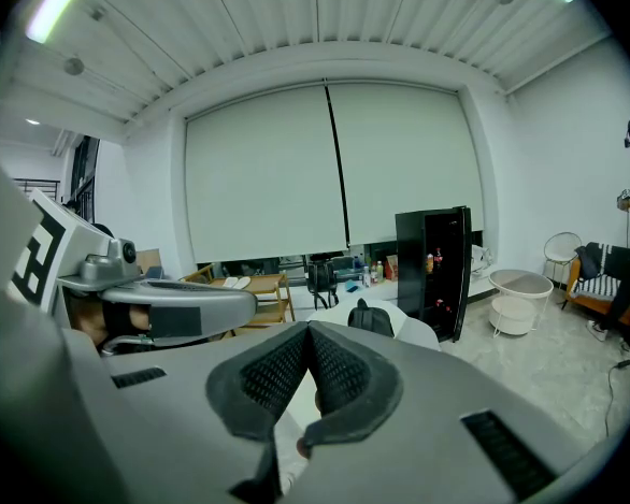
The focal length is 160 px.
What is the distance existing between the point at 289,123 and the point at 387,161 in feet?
3.405

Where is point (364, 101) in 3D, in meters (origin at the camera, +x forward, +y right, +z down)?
(1.240, 0.530, -1.532)

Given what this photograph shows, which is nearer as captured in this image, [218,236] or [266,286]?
[266,286]

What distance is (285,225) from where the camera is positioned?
150.2cm

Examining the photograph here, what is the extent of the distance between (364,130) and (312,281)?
1.537 m

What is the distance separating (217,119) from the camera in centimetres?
130.7

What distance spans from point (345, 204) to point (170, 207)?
70.47 inches

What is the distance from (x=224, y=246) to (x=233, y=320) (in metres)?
1.700

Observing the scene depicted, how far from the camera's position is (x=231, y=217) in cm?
150.3

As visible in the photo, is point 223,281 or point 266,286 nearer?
point 266,286

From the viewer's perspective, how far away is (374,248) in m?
1.854

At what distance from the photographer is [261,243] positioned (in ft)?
5.054

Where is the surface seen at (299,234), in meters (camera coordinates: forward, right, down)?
(1.515, -0.147, -0.162)

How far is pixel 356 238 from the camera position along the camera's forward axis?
4.928ft

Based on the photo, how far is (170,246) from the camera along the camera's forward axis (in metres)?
1.364

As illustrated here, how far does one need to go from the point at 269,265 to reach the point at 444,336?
1.695 metres

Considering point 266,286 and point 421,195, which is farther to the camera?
point 421,195

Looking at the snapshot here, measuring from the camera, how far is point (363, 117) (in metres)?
1.279

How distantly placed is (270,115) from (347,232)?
1442 millimetres

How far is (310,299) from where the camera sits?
56.30 inches

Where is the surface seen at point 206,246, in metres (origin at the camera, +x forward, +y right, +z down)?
(1.565, -1.170, -0.044)
